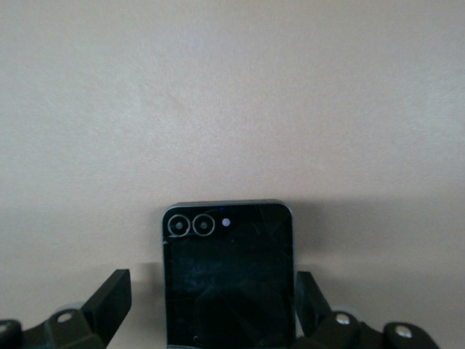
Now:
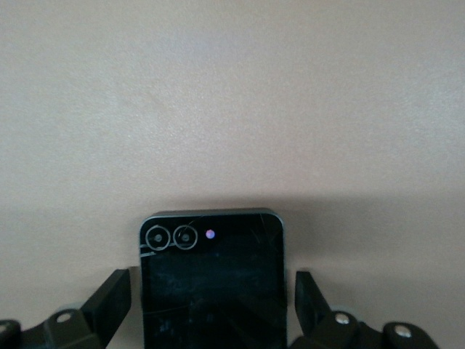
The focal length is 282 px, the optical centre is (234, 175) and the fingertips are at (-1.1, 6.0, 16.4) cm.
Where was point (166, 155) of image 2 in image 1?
[185, 151]
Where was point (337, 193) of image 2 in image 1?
[341, 186]
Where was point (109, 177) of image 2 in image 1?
[132, 170]
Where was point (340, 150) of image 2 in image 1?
[344, 146]
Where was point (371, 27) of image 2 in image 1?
[373, 34]
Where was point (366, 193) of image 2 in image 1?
[368, 186]
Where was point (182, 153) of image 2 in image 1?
[199, 149]
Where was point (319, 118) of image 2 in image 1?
[324, 117]
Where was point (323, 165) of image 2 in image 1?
[328, 160]
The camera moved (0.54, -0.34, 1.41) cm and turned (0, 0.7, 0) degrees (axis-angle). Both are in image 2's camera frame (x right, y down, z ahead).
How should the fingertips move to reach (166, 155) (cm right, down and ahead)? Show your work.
In image 1: (185, 151)
Lens distortion: small
With the camera's turn undone = (185, 151) rotated by (0, -0.7, 0) degrees = (181, 151)
Parallax in x = 181 - 166 = 15 px
Pixels from centre = 181 - 234 = -53 px
Depth = (focal length · move right - pixels from centre · move ahead) / parallax = (282 · 0.54 - (-53) · 1.41) / 15 = (152.28 - (-74.73)) / 15 = 227.01 / 15 = 15.1 cm
Right of the camera = (x - centre x) · depth / focal length = (166 - 234) · 15.1 / 282 = -3.6 cm
Down from the camera = (y - centre y) · depth / focal length = (155 - 175) · 15.1 / 282 = -1.1 cm
From the fingertips = (right, down, depth) - fingertips = (-3.6, -1.1, 15.1) - (-1.1, 6.0, 16.4) = (-2.5, -7.1, -1.3) cm
If I closed now, would that point be between the fingertips? no
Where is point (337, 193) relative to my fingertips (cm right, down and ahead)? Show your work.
In image 1: (341, 186)
Lens distortion: small
With the camera's turn undone = (341, 186) rotated by (0, -0.7, 0) degrees = (337, 186)
Parallax in y = 186 - 193 = -7 px, too small to triangulate
Estimated depth ≈ 15.1 cm
Right of the camera = (x - centre x) · depth / focal length = (337 - 234) · 15.1 / 282 = 5.5 cm
Down from the camera = (y - centre y) · depth / focal length = (193 - 175) · 15.1 / 282 = 1.0 cm
From the fingertips = (right, down, depth) - fingertips = (5.5, 1.0, 15.1) - (-1.1, 6.0, 16.4) = (6.6, -5.0, -1.3) cm
If I closed now, would that point be between the fingertips? no
